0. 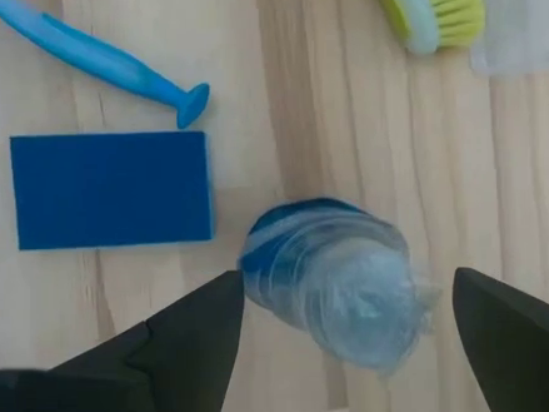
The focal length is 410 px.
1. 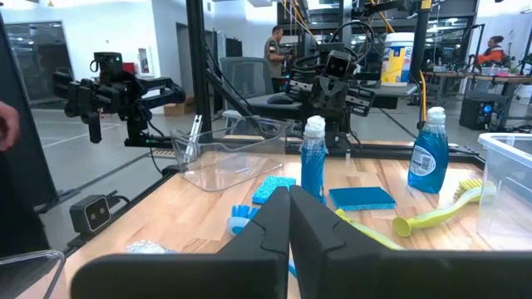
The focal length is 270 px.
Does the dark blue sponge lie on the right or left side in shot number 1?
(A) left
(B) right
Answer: (B)
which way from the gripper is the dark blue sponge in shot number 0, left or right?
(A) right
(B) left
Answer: (B)
